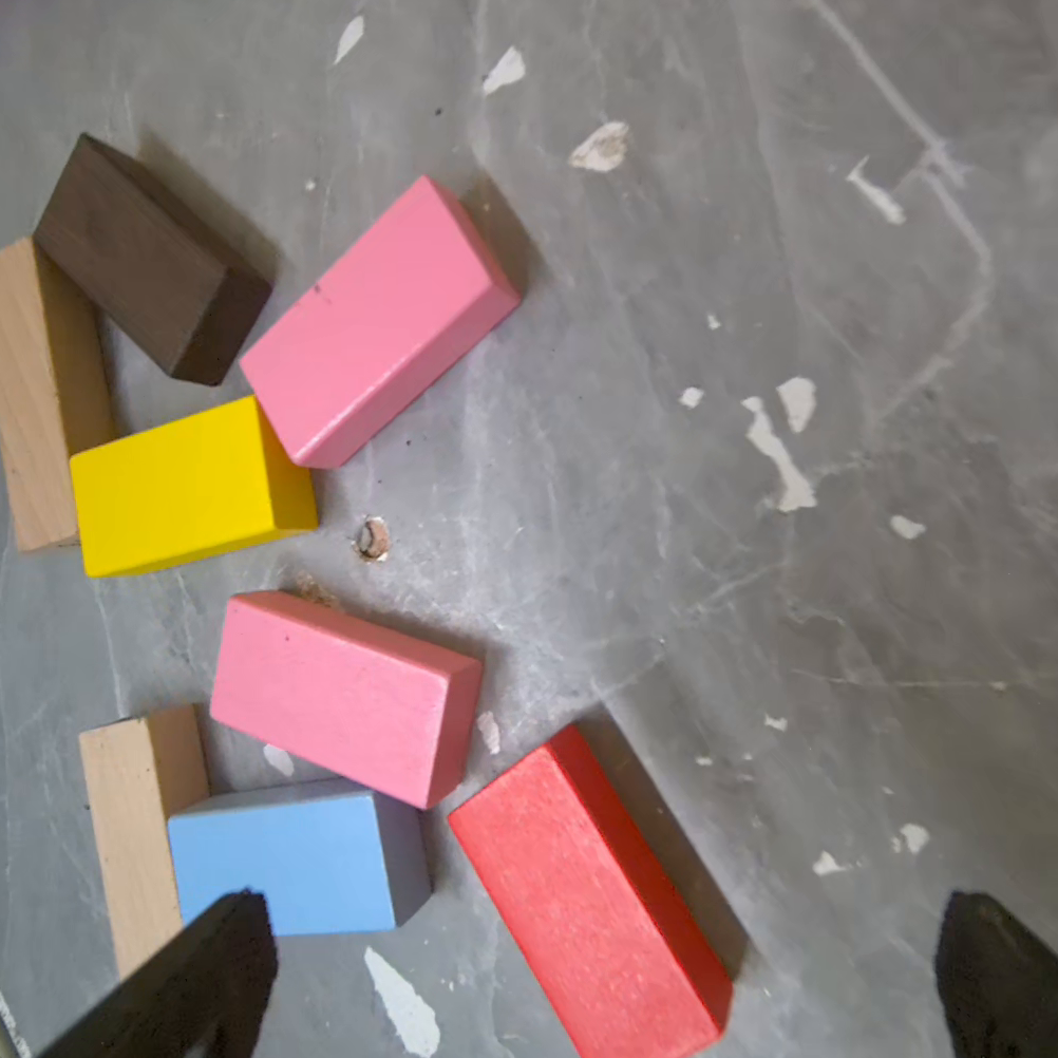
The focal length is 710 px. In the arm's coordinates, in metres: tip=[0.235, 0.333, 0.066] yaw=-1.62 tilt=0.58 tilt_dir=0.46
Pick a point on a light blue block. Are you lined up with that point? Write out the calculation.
Light blue block: pixel (324, 846)
Spot straight below the gripper: (678, 790)
Gap right in the picture ≈ -0.079 m
Gap up in the picture ≈ -0.016 m
Picture right, in the arm's axes = (cos(yaw), sin(yaw)) = (cos(-1.62), sin(-1.62)) = (-0.049, -0.999)
Picture up, in the arm's axes = (-sin(yaw), cos(yaw)) = (0.999, -0.049)
Move = gap right * picture right + gap up * picture up = -0.079 * (-0.049, -0.999) + (-0.016) * (0.999, -0.049) = (-0.012, 0.080) m
Target = tip + move = (0.235, 0.333) + (-0.012, 0.080) = (0.223, 0.413) m
Distance to move = sqrt((-0.012)^2 + 0.080^2) = 0.081 m
Lined up (within 0.02 m)? 0.081 >= 0.02, so no
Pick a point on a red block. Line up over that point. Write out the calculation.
Red block: pixel (591, 907)
Spot straight below the gripper: (678, 790)
Gap right in the picture ≈ -0.015 m
Gap up in the picture ≈ -0.020 m
Picture right, in the arm's axes = (cos(yaw), sin(yaw)) = (cos(-1.62), sin(-1.62)) = (-0.049, -0.999)
Picture up, in the arm's axes = (-sin(yaw), cos(yaw)) = (0.999, -0.049)
Move = gap right * picture right + gap up * picture up = -0.015 * (-0.049, -0.999) + (-0.020) * (0.999, -0.049) = (-0.019, 0.016) m
Target = tip + move = (0.235, 0.333) + (-0.019, 0.016) = (0.216, 0.349) m
Distance to move = sqrt((-0.019)^2 + 0.016^2) = 0.025 m
Lined up before the move (within 0.02 m)? 0.025 >= 0.02, so no
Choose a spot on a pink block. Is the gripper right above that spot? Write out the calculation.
Pink block: pixel (415, 291)
Spot straight below the gripper: (678, 790)
Gap right in the picture ≈ -0.054 m
Gap up in the picture ≈ 0.099 m
Picture right, in the arm's axes = (cos(yaw), sin(yaw)) = (cos(-1.62), sin(-1.62)) = (-0.049, -0.999)
Picture up, in the arm's axes = (-sin(yaw), cos(yaw)) = (0.999, -0.049)
Move = gap right * picture right + gap up * picture up = -0.054 * (-0.049, -0.999) + 0.099 * (0.999, -0.049) = (0.102, 0.049) m
Target = tip + move = (0.235, 0.333) + (0.102, 0.049) = (0.337, 0.382) m
Distance to move = sqrt(0.102^2 + 0.049^2) = 0.113 m
Lined up (within 0.02 m)? 0.113 >= 0.02, so no
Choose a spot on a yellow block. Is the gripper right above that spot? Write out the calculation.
Yellow block: pixel (197, 489)
Spot straight below the gripper: (678, 790)
Gap right in the picture ≈ -0.114 m
Gap up in the picture ≈ 0.060 m
Picture right, in the arm's axes = (cos(yaw), sin(yaw)) = (cos(-1.62), sin(-1.62)) = (-0.049, -0.999)
Picture up, in the arm's axes = (-sin(yaw), cos(yaw)) = (0.999, -0.049)
Move = gap right * picture right + gap up * picture up = -0.114 * (-0.049, -0.999) + 0.060 * (0.999, -0.049) = (0.066, 0.111) m
Target = tip + move = (0.235, 0.333) + (0.066, 0.111) = (0.301, 0.444) m
Distance to move = sqrt(0.066^2 + 0.111^2) = 0.129 m
Lined up (within 0.02 m)? 0.129 >= 0.02, so no
